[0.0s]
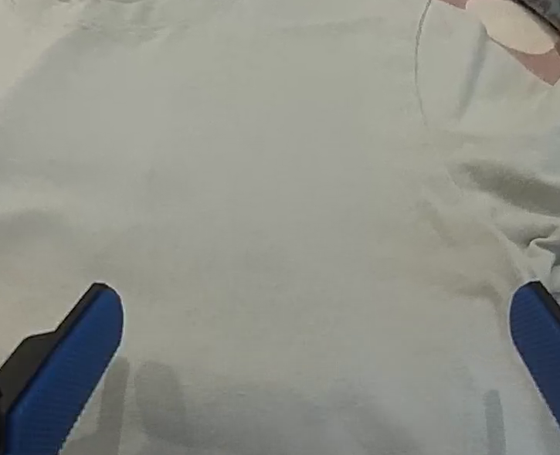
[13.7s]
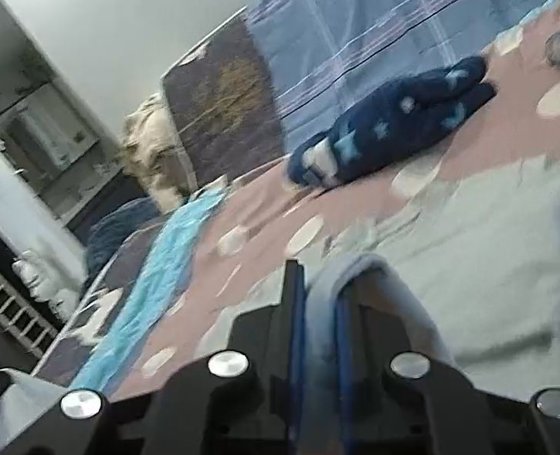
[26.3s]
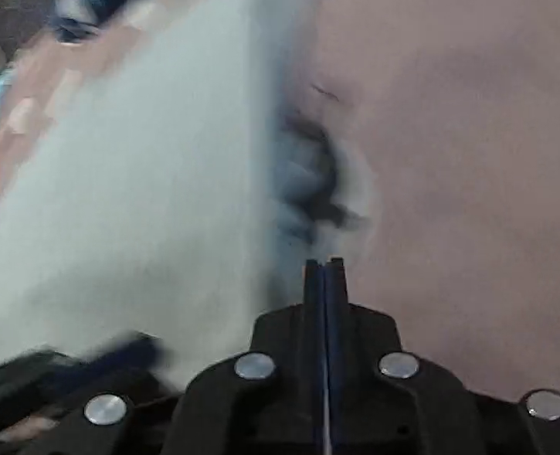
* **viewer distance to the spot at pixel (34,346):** 30.6 centimetres
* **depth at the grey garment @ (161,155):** 26.9 centimetres
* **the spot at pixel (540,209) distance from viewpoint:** 11.6 centimetres
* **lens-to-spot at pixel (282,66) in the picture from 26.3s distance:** 22.7 centimetres
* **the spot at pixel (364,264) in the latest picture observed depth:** 15.4 centimetres
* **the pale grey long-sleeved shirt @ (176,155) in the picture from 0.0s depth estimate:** 17.6 centimetres
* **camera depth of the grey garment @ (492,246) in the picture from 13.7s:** 35.8 centimetres
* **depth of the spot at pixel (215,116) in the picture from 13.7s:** 156.2 centimetres
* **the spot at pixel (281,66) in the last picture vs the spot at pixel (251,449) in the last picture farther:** the spot at pixel (281,66) in the last picture
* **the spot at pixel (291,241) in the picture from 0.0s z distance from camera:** 15.7 centimetres
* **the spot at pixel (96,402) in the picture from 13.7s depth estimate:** 7.6 centimetres
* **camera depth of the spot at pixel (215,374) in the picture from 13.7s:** 8.2 centimetres
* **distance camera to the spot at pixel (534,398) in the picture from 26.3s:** 6.9 centimetres
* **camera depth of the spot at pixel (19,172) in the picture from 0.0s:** 16.6 centimetres
